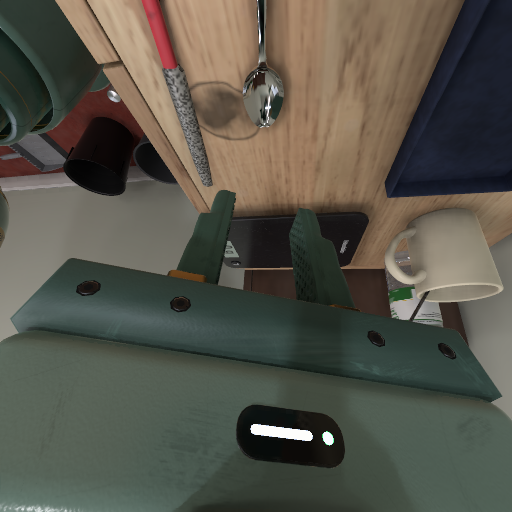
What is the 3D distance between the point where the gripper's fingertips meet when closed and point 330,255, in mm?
53

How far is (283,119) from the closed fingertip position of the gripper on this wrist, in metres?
0.10

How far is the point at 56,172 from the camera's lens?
4.901ft

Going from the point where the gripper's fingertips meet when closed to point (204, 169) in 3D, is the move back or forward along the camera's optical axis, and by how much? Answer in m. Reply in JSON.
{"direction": "forward", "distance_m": 0.105}

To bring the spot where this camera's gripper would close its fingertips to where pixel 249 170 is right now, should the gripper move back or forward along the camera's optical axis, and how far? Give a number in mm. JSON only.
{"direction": "forward", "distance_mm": 108}

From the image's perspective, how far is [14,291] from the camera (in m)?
1.21

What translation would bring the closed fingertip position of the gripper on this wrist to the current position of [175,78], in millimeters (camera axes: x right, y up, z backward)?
(-60, 98, -23)

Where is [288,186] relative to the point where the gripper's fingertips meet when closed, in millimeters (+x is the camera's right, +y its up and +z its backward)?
(31, 52, -128)

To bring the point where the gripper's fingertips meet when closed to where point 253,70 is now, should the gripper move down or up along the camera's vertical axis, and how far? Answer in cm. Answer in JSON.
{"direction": "up", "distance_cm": 9.3}

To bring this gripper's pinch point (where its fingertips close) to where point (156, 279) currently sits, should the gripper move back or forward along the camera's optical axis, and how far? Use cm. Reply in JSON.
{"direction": "back", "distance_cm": 8.7}

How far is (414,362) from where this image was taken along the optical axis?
62mm

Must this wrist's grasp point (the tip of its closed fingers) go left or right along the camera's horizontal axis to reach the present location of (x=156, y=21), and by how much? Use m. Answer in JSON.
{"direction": "left", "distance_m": 0.062}

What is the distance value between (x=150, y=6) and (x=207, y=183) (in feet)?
0.49

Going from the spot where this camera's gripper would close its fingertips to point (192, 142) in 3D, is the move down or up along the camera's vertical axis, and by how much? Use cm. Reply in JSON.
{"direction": "up", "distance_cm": 7.6}

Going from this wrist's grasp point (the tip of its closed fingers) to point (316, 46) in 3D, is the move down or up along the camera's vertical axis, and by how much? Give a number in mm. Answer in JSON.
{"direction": "up", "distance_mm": 105}

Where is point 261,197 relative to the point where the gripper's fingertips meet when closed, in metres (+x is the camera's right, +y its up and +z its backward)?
(0.002, 0.045, -0.149)

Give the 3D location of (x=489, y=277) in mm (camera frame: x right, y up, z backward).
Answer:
(238, -22, -257)

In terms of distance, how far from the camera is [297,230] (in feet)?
0.45
